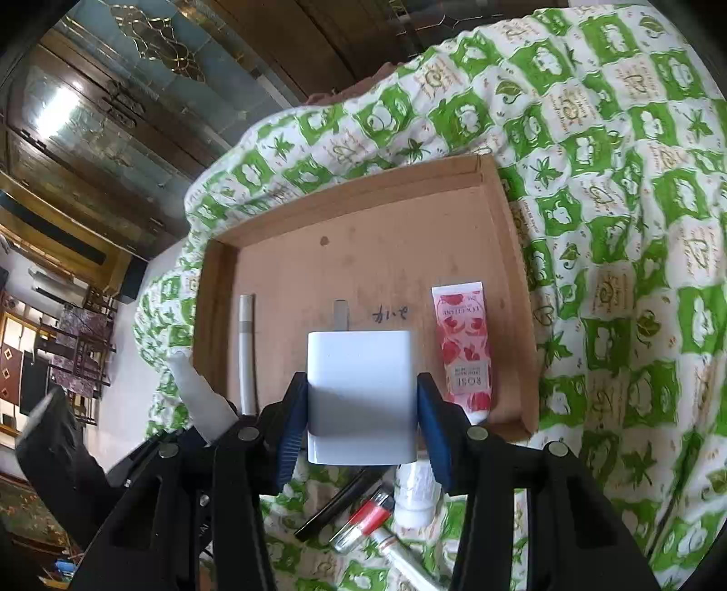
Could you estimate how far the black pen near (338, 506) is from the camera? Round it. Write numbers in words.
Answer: nineteen centimetres
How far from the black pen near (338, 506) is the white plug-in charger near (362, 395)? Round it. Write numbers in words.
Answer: sixteen centimetres
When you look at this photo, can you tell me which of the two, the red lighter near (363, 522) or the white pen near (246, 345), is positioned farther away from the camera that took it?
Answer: the white pen
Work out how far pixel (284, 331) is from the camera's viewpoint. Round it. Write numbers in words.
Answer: twenty-five centimetres
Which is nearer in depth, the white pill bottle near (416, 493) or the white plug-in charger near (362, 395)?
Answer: the white plug-in charger
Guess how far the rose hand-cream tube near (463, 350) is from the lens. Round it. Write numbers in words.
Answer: eighteen centimetres
